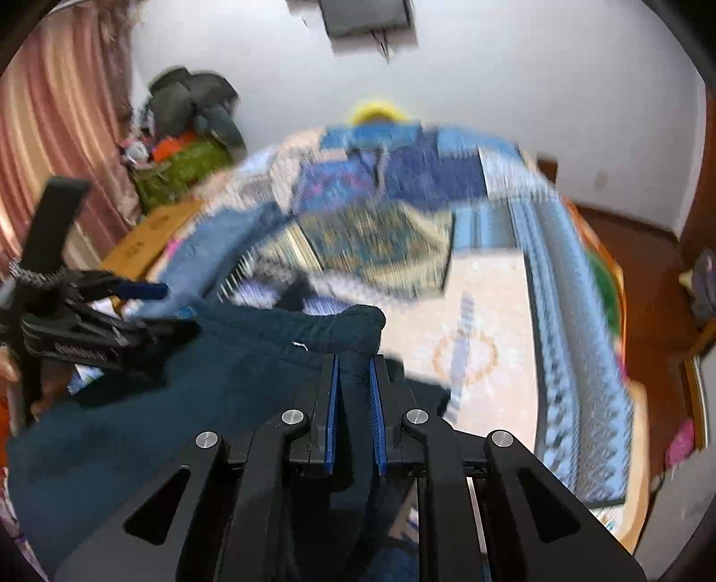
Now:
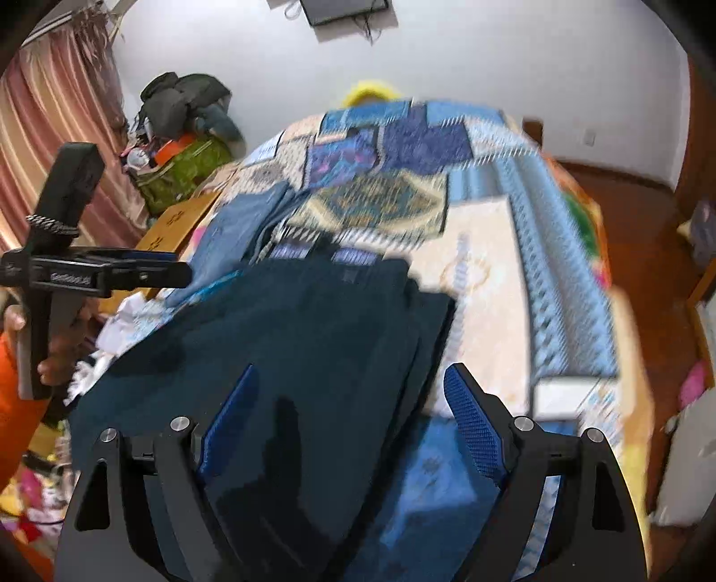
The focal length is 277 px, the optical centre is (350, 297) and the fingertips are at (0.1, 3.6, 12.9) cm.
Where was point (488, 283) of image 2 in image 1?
[496, 371]
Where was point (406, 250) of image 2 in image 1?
[398, 308]
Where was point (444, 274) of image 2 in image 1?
[440, 351]
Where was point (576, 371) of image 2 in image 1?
[584, 497]
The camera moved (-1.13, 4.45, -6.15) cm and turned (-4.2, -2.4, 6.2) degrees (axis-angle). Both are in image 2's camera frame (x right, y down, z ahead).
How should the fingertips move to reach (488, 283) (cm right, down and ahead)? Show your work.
Same point in image 1: (496, 371)
Lens distortion: too large to triangulate
Depth by eye ≈ 24.2 cm
Right of the camera ≈ 13.3 cm
Down from the camera ≈ -1.3 cm
From the fingertips = (right, down, depth) - fingertips = (13.3, -1.3, 24.2) - (0.1, 3.6, 12.9) = (13.2, -4.9, 11.3) cm
Between the fingers? no
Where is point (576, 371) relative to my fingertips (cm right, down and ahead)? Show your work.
Same point in image 1: (584, 497)
Lens distortion: too large to triangulate
Depth by eye ≈ 15.1 cm
Right of the camera ≈ 17.0 cm
Down from the camera ≈ 5.6 cm
From the fingertips = (right, down, depth) - fingertips = (17.0, 5.6, 15.1) - (0.1, 3.6, 12.9) = (16.9, 2.0, 2.2) cm
Between the fingers? no
